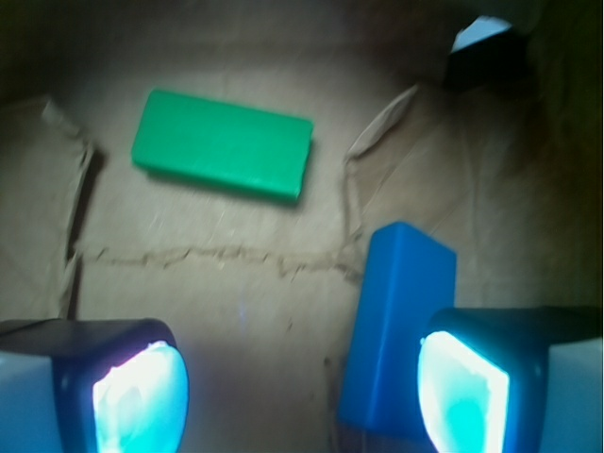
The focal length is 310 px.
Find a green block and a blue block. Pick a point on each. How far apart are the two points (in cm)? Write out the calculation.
Green block: pixel (224, 143), depth: about 11.1 cm
Blue block: pixel (396, 330), depth: about 9.1 cm
Difference across the image: about 8.2 cm
Depth difference = 11.1 - 9.1 = 2.0 cm
Distance = sqrt(difference across the image^2 + depth difference^2) = sqrt(8.2^2 + 2.0^2) = 8.4 cm
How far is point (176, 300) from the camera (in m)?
0.117
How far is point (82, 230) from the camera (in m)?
0.119
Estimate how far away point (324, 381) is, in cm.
11.3
